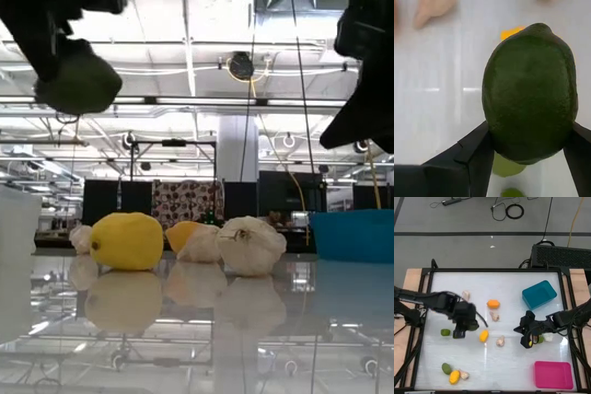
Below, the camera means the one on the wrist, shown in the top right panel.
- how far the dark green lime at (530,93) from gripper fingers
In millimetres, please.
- 34 mm
